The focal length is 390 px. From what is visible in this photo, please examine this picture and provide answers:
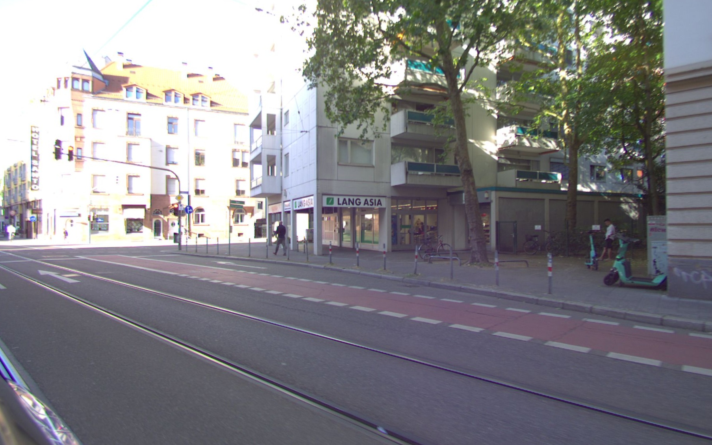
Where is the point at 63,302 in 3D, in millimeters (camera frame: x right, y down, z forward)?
(-5860, 1559, 7913)

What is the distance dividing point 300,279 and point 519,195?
14420 millimetres

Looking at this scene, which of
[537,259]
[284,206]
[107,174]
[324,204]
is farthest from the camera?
[107,174]

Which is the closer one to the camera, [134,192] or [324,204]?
[324,204]

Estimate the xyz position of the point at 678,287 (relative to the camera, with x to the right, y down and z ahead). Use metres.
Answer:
(6.49, 1.26, 7.89)

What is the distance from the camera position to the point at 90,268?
14835 millimetres

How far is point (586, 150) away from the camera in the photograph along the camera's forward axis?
26.4 metres

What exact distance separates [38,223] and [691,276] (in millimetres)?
63047

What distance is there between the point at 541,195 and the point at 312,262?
1360 centimetres

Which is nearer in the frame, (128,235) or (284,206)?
(284,206)

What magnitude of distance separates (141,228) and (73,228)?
656 cm

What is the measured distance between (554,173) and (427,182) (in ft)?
34.0

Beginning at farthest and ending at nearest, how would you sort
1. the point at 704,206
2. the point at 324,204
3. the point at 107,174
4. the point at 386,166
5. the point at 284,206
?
1. the point at 107,174
2. the point at 284,206
3. the point at 386,166
4. the point at 324,204
5. the point at 704,206

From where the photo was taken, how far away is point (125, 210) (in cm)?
4440

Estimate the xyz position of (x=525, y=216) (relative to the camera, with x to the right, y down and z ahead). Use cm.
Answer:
(935, -34, 2155)

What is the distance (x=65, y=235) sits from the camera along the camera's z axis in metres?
40.7

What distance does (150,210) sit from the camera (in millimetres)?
45590

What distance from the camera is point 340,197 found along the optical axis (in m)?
21.3

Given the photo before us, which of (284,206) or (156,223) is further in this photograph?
(156,223)

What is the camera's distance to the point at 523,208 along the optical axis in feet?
70.7

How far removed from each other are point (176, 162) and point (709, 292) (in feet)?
162

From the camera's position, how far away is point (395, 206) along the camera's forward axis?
87.6 ft

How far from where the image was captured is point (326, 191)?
2092cm
